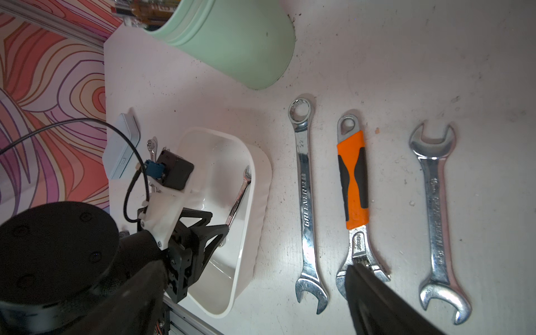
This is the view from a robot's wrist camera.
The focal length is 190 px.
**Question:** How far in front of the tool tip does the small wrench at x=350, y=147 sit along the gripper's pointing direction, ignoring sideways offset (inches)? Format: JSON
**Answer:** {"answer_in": 5.5}

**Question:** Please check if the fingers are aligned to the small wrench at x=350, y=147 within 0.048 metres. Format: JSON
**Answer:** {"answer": false}

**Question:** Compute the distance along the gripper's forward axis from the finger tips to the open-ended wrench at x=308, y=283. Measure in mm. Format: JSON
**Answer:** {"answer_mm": 98}

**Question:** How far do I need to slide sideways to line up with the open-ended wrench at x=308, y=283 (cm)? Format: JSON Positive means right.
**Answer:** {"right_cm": 6.2}

